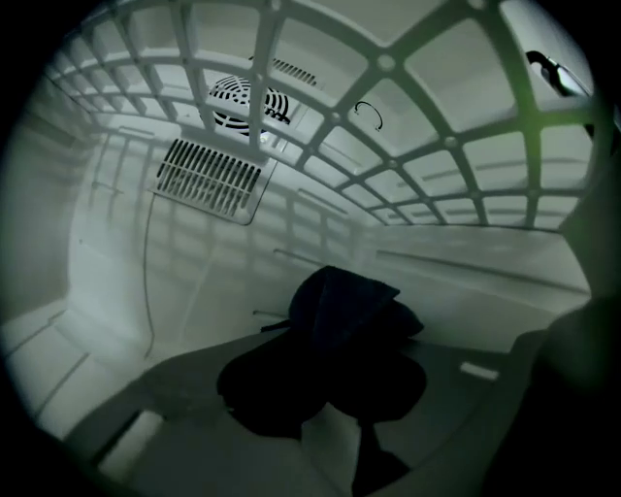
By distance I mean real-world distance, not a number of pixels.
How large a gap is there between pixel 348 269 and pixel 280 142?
14.0cm

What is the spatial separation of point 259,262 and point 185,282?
0.225 ft

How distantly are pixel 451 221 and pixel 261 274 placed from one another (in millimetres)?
158

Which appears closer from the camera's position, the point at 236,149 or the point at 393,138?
the point at 236,149

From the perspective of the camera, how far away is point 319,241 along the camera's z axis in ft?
0.464

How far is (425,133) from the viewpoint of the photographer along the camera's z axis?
0.117 m

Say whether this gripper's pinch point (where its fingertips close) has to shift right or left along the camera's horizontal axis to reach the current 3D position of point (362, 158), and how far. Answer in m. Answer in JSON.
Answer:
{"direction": "right", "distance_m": 0.044}

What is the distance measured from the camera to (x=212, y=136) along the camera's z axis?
9.1 centimetres

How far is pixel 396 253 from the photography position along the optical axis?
12.3cm

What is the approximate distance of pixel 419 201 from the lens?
0.079 m

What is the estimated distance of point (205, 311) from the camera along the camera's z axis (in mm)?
109

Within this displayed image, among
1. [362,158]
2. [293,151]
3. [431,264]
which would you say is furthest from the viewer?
[362,158]

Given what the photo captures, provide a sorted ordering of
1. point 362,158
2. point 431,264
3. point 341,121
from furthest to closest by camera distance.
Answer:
point 362,158 > point 431,264 > point 341,121

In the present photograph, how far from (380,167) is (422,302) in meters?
0.093

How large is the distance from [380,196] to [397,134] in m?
0.154

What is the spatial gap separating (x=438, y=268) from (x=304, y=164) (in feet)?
0.390

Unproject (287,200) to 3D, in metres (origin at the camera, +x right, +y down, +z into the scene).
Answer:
(-0.026, -0.047, 0.126)

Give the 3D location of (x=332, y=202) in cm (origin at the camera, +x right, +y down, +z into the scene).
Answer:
(1.6, -5.0, 14.1)

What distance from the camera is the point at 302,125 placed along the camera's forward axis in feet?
0.375

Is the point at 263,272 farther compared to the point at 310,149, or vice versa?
the point at 263,272

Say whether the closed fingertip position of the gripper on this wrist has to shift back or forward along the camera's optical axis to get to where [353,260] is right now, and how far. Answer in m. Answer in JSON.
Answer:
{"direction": "forward", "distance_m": 0.047}

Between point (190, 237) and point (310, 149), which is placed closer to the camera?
point (310, 149)

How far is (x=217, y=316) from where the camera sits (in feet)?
0.372

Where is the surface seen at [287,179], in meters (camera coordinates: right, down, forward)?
(-0.026, -0.067, 0.123)

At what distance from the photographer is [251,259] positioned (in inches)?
4.75

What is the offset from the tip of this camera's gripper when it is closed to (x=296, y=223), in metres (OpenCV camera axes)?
(-0.026, -0.080, 0.021)

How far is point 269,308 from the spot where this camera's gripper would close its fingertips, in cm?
5.7
